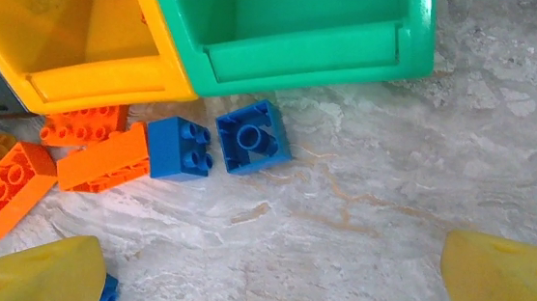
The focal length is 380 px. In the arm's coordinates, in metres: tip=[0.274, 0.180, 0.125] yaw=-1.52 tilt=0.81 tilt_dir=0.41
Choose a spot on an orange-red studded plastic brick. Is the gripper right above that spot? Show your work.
Orange-red studded plastic brick: at (84, 127)
Going straight down, the gripper lands at: (347, 237)
Gap right in the image ~ -0.163 m
Gap up in the image ~ 0.071 m
Image right, in the arm's axes = (cos(yaw), sin(yaw)) = (cos(-1.52), sin(-1.52)) = (0.051, -0.999)
Image up, in the arm's axes = (-sin(yaw), cos(yaw)) = (0.999, 0.051)
Move = gap right * image right + gap up * image up = -0.163 * (0.051, -0.999) + 0.071 * (0.999, 0.051) = (0.063, 0.166) m
Target = tip + move = (0.274, 0.180) + (0.063, 0.166) = (0.337, 0.346) m
Length of the move = sqrt(0.063**2 + 0.166**2) = 0.178 m
Lined up (within 0.02 m)? 0.178 >= 0.02, so no
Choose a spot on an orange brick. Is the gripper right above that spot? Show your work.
Orange brick: at (23, 176)
Going straight down, the gripper lands at: (347, 237)
Gap right in the image ~ -0.203 m
Gap up in the image ~ 0.041 m
Image right, in the arm's axes = (cos(yaw), sin(yaw)) = (cos(-1.52), sin(-1.52)) = (0.051, -0.999)
Image up, in the arm's axes = (-sin(yaw), cos(yaw)) = (0.999, 0.051)
Move = gap right * image right + gap up * image up = -0.203 * (0.051, -0.999) + 0.041 * (0.999, 0.051) = (0.031, 0.205) m
Target = tip + move = (0.274, 0.180) + (0.031, 0.205) = (0.305, 0.385) m
Length of the move = sqrt(0.031**2 + 0.205**2) = 0.207 m
Lined up (within 0.02 m)? 0.207 >= 0.02, so no
